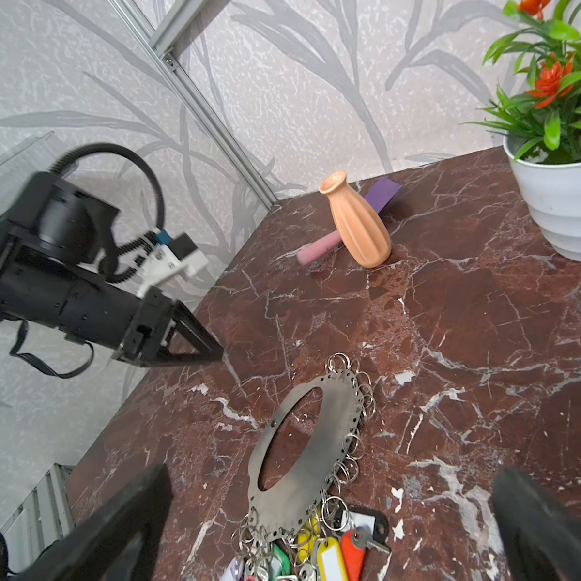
Q: How far does the yellow tag at (x=330, y=561) lie from the point of view of this shot (centimetres)?
A: The z-distance from the camera to the yellow tag at (x=330, y=561) is 26.2 centimeters.
Q: what sideways move puts the gripper in line with the yellow tag at (x=330, y=561) (centimetres)?
A: The horizontal offset in the image from the tool tip to the yellow tag at (x=330, y=561) is 0.5 centimeters to the right.
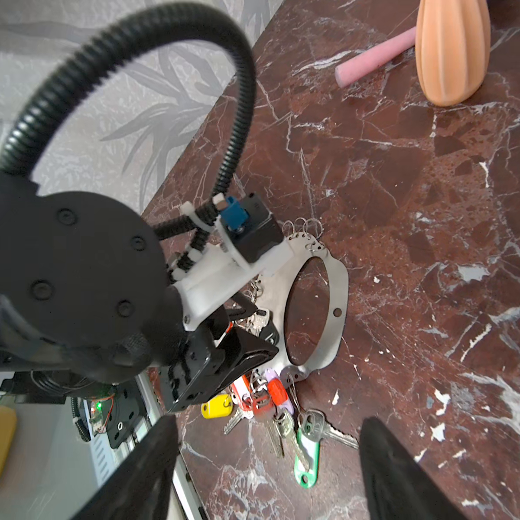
Q: How far does the silver metal key at (x=235, y=417) lie from the point of view of this shot (centimetres)?
A: The z-distance from the camera to the silver metal key at (x=235, y=417) is 32.7 centimeters.
Q: what sideways move puts the gripper in line with the silver metal key at (x=235, y=417) (centimetres)?
A: The horizontal offset in the image from the tool tip to the silver metal key at (x=235, y=417) is 2.9 centimeters to the left.
